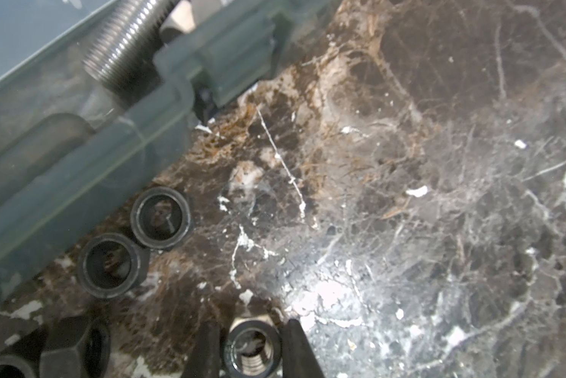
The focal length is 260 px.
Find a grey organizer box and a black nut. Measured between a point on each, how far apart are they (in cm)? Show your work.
Grey organizer box: at (20, 152), depth ≈ 9.6 cm
Black nut: at (75, 354), depth ≈ 7.6 cm
Difference in the image plane ≈ 6.8 cm
Depth difference = 9.6 - 7.6 = 2.0 cm
Straight-line distance = √(difference in the image plane² + depth difference²) = √(6.8² + 2.0²) = 7.1 cm
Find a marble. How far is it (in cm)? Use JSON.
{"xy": [401, 188], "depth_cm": 11.2}
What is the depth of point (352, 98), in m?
0.113
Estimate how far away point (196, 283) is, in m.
0.100
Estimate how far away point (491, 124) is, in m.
0.119
